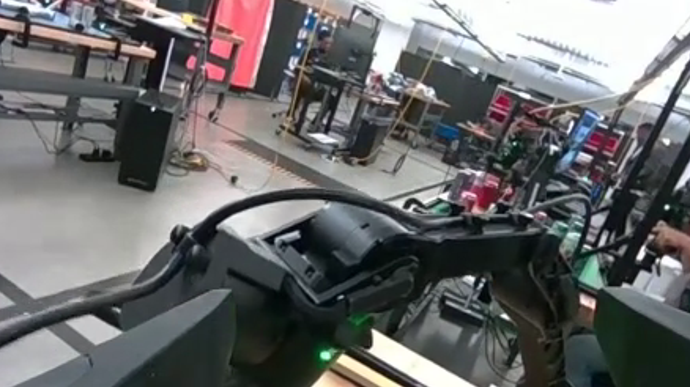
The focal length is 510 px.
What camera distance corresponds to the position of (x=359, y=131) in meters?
5.591

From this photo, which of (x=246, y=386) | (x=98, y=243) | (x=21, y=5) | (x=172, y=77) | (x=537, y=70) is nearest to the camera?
(x=246, y=386)

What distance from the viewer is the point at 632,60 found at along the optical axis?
4.894 metres

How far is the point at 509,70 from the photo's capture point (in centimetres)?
531.9

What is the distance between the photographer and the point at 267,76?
6025 mm

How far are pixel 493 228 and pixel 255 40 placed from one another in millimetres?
5685

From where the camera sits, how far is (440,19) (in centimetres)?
538.9

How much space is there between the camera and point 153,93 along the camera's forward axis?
3672mm

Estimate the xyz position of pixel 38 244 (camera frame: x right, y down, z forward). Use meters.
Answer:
(-1.438, 0.244, 2.456)

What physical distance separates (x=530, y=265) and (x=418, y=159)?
18.614ft

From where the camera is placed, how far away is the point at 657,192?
5.156 ft

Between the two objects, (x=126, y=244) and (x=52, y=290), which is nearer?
(x=52, y=290)

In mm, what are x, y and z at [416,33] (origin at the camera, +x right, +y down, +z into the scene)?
(774, -1702, 5523)

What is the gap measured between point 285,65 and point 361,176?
1.733 m

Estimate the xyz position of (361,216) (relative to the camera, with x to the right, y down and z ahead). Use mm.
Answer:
(11, 15, 333)

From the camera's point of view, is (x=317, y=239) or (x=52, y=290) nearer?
(x=317, y=239)

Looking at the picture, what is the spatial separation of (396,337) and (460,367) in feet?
1.114

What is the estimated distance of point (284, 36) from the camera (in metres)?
5.891

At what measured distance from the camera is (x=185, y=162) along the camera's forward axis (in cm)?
413.2

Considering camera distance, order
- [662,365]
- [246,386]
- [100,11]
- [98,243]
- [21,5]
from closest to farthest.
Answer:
[662,365]
[246,386]
[98,243]
[21,5]
[100,11]

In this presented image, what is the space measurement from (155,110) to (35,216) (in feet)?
3.447

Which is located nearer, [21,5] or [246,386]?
[246,386]

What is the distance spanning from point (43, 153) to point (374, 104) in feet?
10.513
